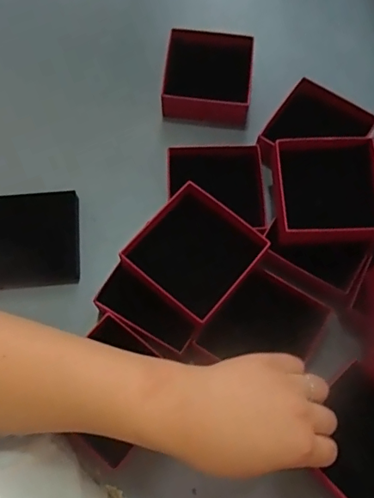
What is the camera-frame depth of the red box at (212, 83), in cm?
51.3
